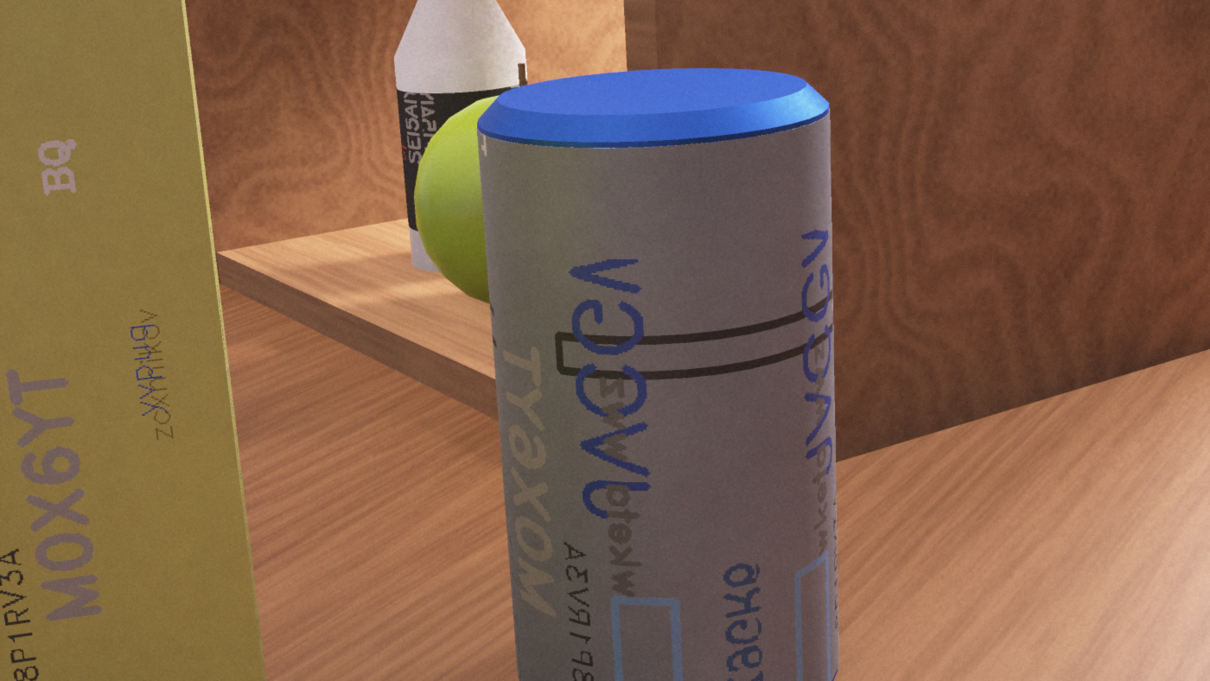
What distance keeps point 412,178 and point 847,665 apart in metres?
0.341

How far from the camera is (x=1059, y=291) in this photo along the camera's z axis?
0.506 metres

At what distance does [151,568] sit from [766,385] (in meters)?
0.112

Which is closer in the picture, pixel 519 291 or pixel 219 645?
pixel 219 645

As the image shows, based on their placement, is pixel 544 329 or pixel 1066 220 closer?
pixel 544 329

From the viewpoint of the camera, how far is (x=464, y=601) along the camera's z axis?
398 millimetres

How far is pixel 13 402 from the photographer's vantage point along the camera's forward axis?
24.9cm

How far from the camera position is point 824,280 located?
31.8cm

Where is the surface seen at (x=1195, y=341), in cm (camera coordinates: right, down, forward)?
(18.8, 0.0, 54.7)

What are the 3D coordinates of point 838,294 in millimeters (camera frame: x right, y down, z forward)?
(63, -12, 459)

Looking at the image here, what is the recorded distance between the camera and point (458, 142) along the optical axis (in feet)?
1.842

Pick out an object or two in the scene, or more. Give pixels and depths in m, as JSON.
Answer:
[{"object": "can", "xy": [665, 373], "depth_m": 0.302}]

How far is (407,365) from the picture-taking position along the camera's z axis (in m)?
0.568

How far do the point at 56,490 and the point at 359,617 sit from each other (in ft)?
0.479

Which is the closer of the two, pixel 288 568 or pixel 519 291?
pixel 519 291

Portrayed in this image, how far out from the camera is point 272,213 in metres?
0.715

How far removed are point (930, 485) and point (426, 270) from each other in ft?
0.862

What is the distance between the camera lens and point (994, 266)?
489 millimetres
